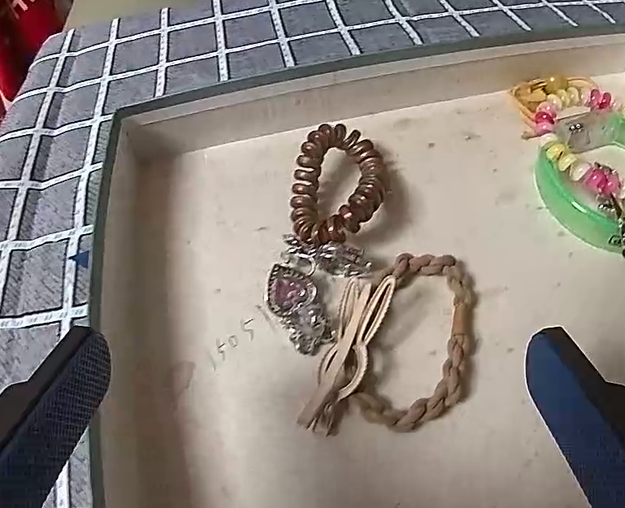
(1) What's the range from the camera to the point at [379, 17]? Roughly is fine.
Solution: 30 centimeters
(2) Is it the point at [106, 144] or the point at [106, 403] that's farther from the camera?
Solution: the point at [106, 144]
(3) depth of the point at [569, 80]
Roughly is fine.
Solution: 23 centimeters
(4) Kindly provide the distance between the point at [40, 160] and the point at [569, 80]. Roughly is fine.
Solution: 30 centimeters
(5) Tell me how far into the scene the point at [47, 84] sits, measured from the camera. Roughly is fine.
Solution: 29 centimeters
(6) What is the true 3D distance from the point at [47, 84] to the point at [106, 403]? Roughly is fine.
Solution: 25 centimeters
